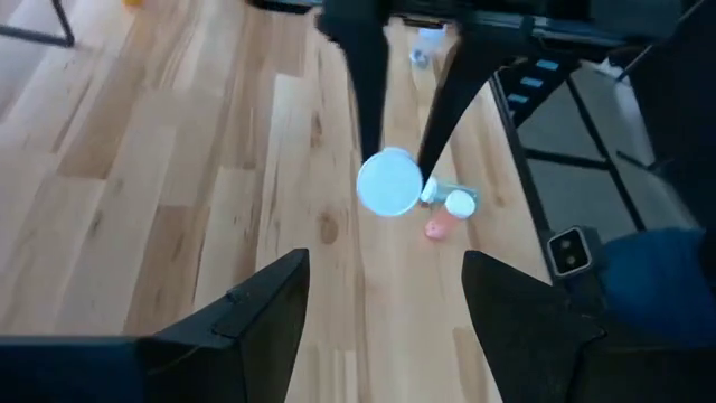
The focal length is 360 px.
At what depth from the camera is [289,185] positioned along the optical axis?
36.1 cm

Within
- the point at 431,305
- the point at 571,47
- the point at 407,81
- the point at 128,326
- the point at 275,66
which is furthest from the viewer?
the point at 407,81

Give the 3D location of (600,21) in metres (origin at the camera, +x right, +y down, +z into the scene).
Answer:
(0.097, -0.074, 0.145)

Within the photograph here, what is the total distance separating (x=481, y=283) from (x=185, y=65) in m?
0.416

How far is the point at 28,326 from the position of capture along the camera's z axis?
24.8 cm

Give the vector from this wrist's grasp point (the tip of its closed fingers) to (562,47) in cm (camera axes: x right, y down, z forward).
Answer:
(7.8, -8.8, 4.7)

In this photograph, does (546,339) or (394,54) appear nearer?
(546,339)

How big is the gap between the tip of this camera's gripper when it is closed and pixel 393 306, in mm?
235

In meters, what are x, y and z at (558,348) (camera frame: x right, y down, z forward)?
(0.036, 0.026, 0.066)

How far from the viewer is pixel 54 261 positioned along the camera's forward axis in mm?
270

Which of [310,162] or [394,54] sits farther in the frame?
[394,54]

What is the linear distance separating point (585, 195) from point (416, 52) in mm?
1593

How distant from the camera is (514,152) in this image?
0.486 m

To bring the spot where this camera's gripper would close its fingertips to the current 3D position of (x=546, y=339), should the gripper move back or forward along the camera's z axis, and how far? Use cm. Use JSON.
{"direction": "back", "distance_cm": 4.1}

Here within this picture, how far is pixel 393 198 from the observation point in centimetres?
9.1

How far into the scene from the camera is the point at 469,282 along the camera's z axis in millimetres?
103

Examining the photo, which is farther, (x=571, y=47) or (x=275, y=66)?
(x=275, y=66)

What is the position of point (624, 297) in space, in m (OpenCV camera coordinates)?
(0.284, 0.099, 0.385)

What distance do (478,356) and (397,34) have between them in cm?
45.0

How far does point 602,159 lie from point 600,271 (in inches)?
74.98

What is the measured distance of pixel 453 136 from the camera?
18.36 inches

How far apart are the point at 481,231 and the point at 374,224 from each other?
4.99 inches

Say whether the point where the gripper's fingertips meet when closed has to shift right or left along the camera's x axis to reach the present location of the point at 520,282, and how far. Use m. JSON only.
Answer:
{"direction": "right", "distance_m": 0.027}

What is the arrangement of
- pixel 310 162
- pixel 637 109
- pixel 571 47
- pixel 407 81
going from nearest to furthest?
pixel 571 47 < pixel 310 162 < pixel 407 81 < pixel 637 109

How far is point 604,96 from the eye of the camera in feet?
7.386

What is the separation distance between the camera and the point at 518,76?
27.07 inches

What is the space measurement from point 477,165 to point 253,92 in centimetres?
28.1
